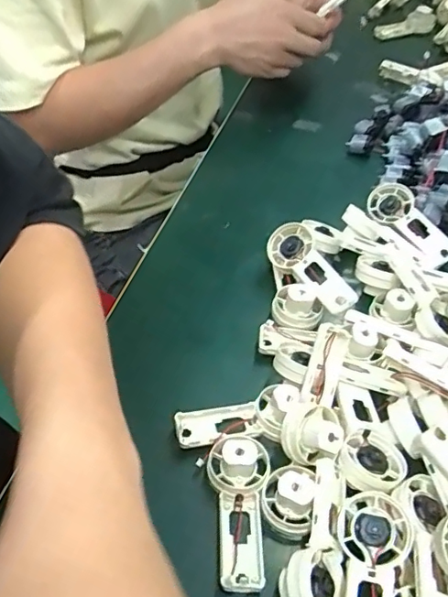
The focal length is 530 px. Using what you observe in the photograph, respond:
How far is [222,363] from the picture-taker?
39.0 cm

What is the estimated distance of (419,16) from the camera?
0.792m

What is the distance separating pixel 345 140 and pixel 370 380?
0.343 meters

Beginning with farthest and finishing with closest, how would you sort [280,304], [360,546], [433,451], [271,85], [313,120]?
[271,85] > [313,120] > [280,304] > [433,451] > [360,546]

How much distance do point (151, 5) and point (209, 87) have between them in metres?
0.137

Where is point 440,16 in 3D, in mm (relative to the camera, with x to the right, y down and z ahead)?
(307, -398, 811)

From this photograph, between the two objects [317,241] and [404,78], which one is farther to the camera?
[404,78]

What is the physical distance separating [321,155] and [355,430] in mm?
366

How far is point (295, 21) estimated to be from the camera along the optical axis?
0.601 m

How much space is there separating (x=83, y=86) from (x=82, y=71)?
1.4 cm

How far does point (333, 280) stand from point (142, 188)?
414mm

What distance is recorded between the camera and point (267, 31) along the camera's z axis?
590 mm

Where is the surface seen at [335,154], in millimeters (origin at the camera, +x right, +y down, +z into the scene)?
(121, -155, 601)

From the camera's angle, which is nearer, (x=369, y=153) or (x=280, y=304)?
(x=280, y=304)

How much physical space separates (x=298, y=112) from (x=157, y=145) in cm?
18.7

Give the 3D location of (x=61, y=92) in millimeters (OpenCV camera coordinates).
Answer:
(-180, -226, 603)

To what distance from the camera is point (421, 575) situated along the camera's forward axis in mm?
273

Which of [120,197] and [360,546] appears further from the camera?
[120,197]

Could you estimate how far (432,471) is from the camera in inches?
12.33

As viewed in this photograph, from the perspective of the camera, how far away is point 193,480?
33.4 centimetres

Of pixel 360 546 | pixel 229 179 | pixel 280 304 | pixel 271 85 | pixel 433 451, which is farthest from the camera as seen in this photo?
pixel 271 85

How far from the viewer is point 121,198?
29.20 inches

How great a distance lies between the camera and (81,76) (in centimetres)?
59.1
